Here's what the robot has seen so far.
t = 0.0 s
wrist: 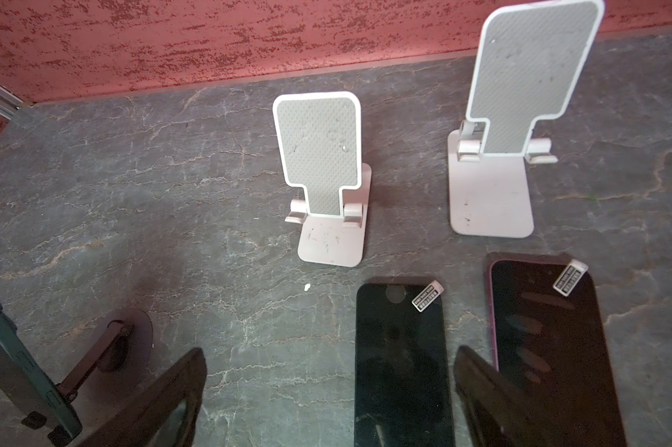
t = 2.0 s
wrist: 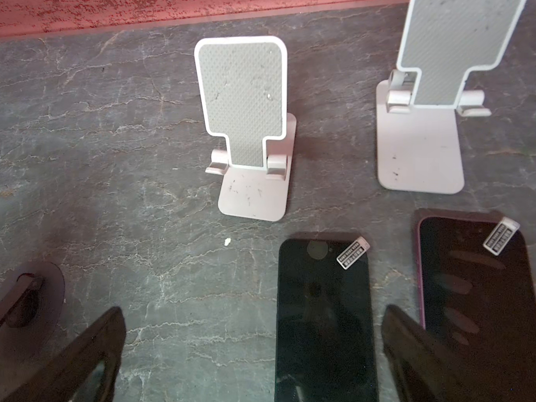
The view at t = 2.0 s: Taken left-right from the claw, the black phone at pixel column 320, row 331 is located 6 cm to the right.
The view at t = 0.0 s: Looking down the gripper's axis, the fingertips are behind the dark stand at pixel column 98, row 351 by 11 cm.
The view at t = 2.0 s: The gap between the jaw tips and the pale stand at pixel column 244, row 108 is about 14 cm.
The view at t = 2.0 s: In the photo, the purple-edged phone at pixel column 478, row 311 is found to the right of the gripper.
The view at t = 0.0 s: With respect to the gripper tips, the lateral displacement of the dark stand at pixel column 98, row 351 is 22 cm to the left.
